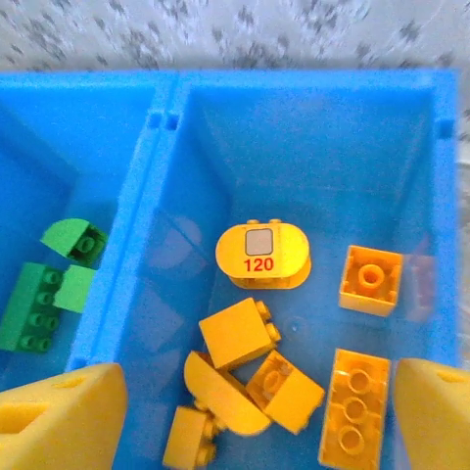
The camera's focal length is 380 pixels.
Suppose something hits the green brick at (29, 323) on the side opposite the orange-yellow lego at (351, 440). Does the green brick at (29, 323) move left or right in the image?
right
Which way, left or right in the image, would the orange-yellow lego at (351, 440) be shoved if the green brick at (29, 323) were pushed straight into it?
right
